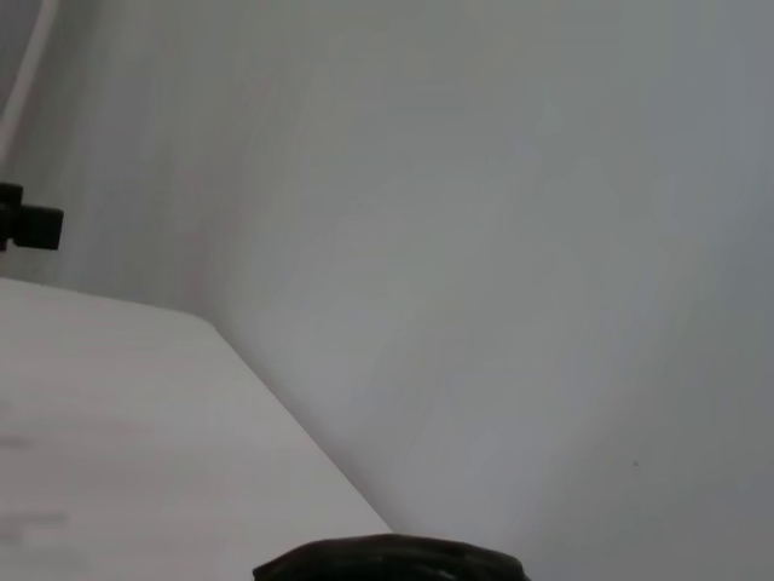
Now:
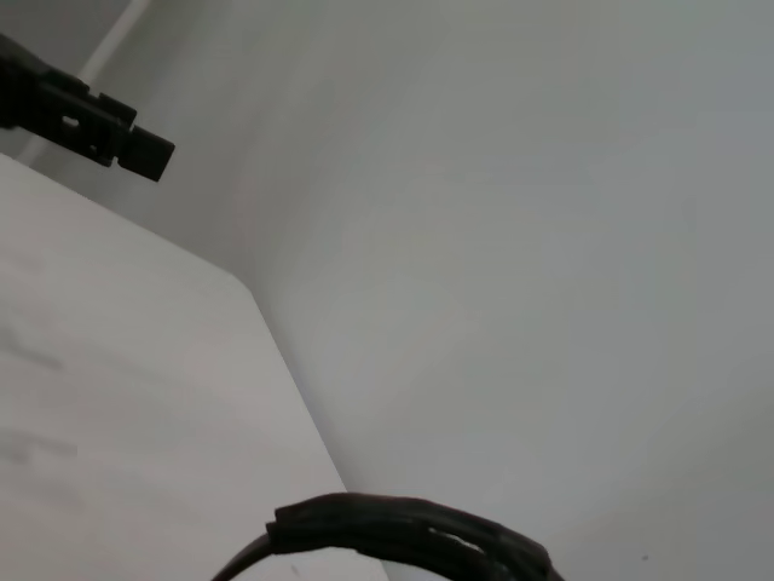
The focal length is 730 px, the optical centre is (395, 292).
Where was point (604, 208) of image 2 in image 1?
[513, 148]
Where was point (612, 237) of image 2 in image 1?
[528, 174]
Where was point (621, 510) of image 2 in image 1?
[602, 424]
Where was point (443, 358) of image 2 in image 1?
[406, 333]
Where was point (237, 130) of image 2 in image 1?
[153, 170]
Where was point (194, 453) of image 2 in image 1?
[190, 492]
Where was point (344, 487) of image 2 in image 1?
[347, 480]
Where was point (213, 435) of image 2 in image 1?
[205, 469]
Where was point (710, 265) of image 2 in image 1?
[622, 174]
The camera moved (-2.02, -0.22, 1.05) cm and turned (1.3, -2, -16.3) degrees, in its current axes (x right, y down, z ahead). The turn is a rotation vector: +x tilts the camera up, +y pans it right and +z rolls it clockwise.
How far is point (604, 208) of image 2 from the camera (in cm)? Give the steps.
Same point in image 1: (513, 148)
Lens distortion: small
Without the rotation = (513, 148) rotated by (-1.3, 2, 16.3) degrees = (572, 207)
Shift in x = 572 − 604 = -32 px
Pixels from centre = 572 − 395 = 177 px
Depth = (focal length × move right − pixels from centre × move ahead) ÷ shift = (730 × (-2.02) − 177 × 1.05) ÷ (-32) = (-1474.6 − 185.85) ÷ (-32) = -1660.45 ÷ (-32) = 51.9 cm
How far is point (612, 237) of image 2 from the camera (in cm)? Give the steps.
Same point in image 1: (528, 174)
Lens distortion: small
Without the rotation = (528, 174) rotated by (-1.3, 2, 16.3) degrees = (579, 236)
Shift in x = 579 − 612 = -33 px
Pixels from centre = 579 − 395 = 184 px
Depth = (focal length × move right − pixels from centre × move ahead) ÷ shift = (730 × (-2.02) − 184 × 1.05) ÷ (-33) = (-1474.6 − 193.2) ÷ (-33) = -1667.8 ÷ (-33) = 50.5 cm
